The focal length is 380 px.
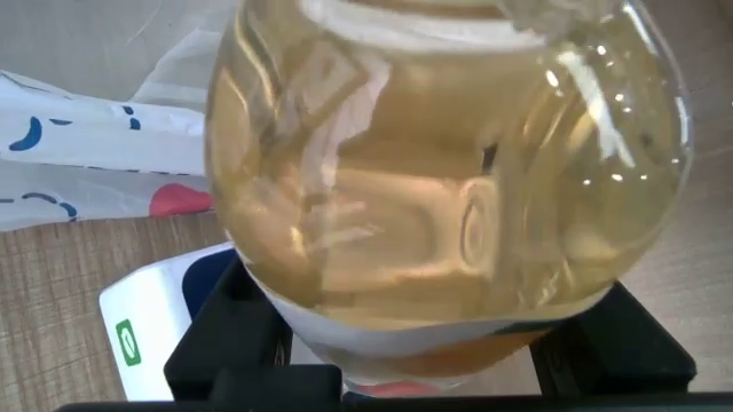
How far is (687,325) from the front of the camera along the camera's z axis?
264 millimetres

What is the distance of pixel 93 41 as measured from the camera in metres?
0.181
